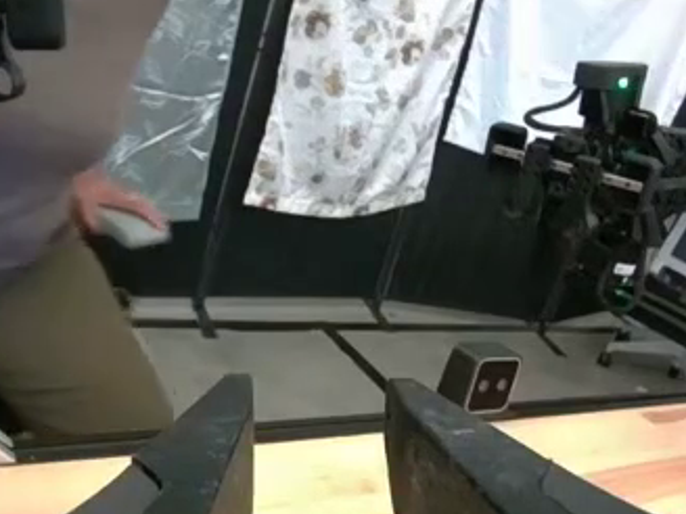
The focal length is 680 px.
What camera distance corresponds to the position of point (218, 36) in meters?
1.890

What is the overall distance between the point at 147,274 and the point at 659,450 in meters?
1.797

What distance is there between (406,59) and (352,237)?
2.116 ft

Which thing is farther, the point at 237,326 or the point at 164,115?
the point at 237,326

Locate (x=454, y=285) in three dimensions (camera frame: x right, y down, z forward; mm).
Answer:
(459, 121, 2903)

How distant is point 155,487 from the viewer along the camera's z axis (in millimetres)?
65

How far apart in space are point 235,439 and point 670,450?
553mm

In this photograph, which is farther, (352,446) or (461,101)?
(461,101)

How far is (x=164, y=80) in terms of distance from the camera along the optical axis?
1.867 meters

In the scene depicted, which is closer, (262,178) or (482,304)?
(262,178)

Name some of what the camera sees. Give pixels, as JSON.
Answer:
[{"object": "person", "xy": [3, 176]}]

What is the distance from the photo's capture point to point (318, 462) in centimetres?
40.0

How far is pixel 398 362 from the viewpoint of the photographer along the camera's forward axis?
2.361 metres

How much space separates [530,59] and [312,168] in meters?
0.859

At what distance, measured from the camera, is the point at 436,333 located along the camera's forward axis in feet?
8.926

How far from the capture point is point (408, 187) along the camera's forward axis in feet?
7.964

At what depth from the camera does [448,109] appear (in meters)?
2.365

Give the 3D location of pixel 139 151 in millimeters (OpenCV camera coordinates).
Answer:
(-586, -303, 1911)
